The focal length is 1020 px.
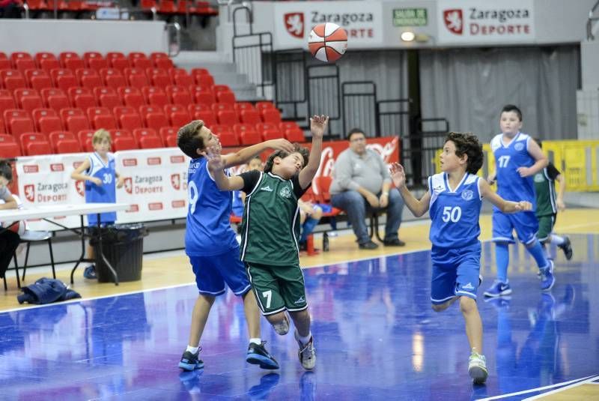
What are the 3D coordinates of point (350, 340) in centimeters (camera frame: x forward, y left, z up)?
(831, -42, -114)

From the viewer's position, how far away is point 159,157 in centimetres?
1492

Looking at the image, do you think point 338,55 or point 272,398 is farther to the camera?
point 338,55

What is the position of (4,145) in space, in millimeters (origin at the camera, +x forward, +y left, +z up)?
(14227, 4125, 774)

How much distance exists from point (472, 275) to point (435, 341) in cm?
135

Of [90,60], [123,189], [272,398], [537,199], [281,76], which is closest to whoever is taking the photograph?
[272,398]

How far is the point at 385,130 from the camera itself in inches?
933

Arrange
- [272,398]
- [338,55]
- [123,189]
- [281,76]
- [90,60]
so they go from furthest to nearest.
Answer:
1. [281,76]
2. [90,60]
3. [123,189]
4. [338,55]
5. [272,398]

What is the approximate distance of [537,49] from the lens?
24625 mm

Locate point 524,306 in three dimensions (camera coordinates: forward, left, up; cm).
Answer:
(962, -212, -100)

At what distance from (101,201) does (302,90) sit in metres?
10.2

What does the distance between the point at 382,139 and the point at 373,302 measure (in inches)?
327

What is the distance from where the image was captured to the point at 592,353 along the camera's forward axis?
24.6 feet

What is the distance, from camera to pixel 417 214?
730cm

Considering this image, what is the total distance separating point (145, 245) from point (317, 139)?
28.3 feet

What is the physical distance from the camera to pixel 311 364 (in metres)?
7.20

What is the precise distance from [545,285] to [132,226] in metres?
4.92

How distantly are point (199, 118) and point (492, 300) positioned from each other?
8.62m

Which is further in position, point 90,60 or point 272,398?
point 90,60

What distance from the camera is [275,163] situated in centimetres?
705

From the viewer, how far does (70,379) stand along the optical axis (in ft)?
23.7

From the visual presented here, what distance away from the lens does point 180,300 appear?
35.2ft
